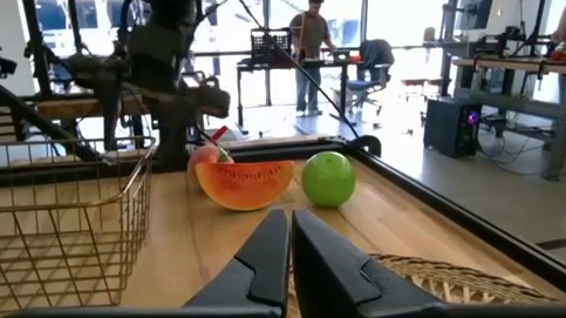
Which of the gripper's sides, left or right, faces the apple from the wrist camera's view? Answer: Right
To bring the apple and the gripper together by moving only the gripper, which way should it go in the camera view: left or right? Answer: Right
